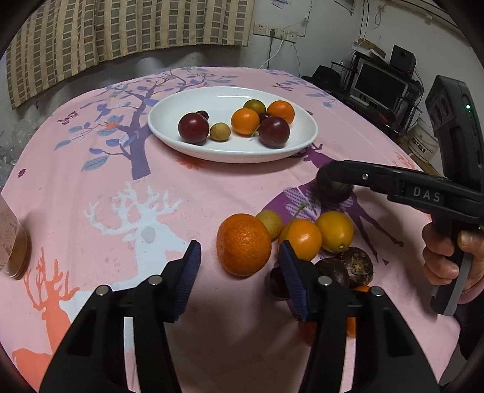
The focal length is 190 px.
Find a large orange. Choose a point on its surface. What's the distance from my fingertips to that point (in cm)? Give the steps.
Where the fingertips would meet: at (239, 247), depth ~ 13.1 cm
Large orange: at (244, 247), depth ~ 11.3 cm
Ahead = object depth - fingertip depth = 11.3 - 13.1 = -1.8 cm
Right of the fingertips ~ 0.3 cm
Down from the fingertips ~ -0.5 cm
Total distance = sqrt(ahead**2 + right**2 + down**2) = sqrt((-1.8)**2 + 0.3**2 + (-0.5)**2) = 1.9 cm
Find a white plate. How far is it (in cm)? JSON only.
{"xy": [220, 101], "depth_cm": 32.2}
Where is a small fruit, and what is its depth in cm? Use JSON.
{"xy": [336, 229], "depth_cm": 13.4}
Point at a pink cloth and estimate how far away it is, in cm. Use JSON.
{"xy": [108, 203], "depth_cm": 15.8}
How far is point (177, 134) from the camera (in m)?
0.236
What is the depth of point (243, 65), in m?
0.947
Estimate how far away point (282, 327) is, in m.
0.109
